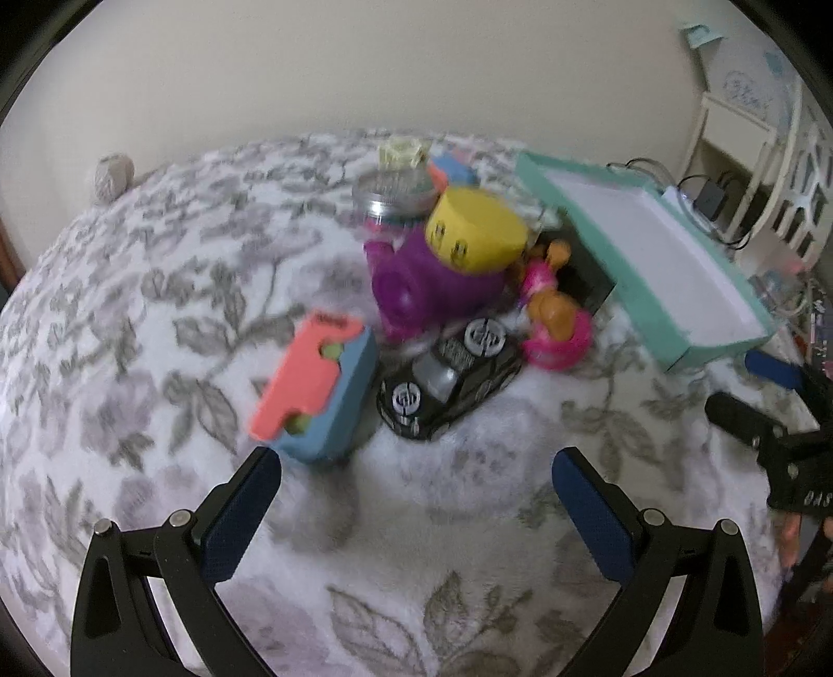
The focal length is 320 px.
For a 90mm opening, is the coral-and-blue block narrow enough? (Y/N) Y
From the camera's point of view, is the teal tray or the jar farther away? the jar
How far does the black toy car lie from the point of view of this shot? about 125mm
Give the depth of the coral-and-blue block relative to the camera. about 125mm
